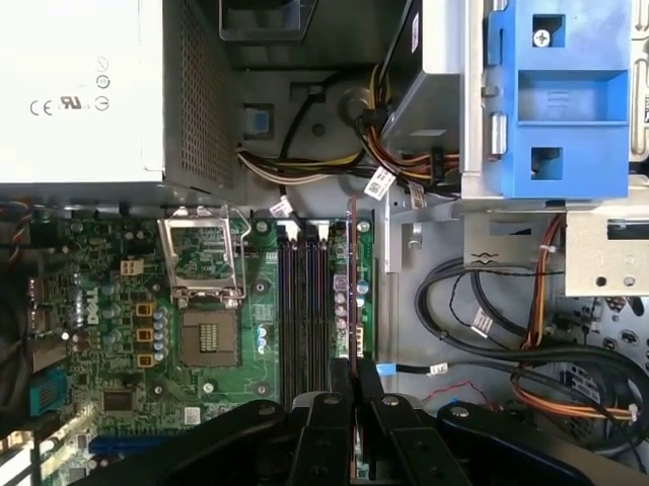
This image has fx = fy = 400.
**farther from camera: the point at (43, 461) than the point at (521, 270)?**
Yes

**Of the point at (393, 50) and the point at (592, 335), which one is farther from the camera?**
The point at (592, 335)

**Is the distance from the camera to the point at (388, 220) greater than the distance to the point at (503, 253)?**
Yes

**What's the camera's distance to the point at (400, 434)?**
~3.7in

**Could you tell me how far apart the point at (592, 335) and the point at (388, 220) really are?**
~6.4in

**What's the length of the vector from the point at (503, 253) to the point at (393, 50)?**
~5.3in

